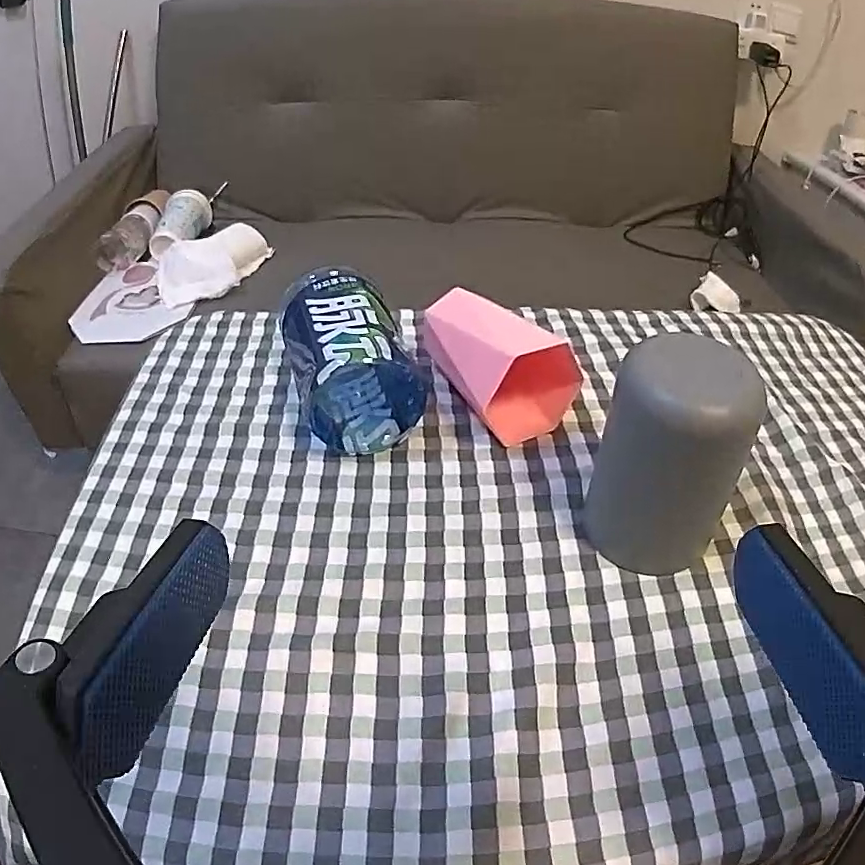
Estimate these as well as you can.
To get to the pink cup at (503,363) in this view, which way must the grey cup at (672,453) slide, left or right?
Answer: Left.
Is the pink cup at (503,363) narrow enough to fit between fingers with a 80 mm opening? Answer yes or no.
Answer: Yes.
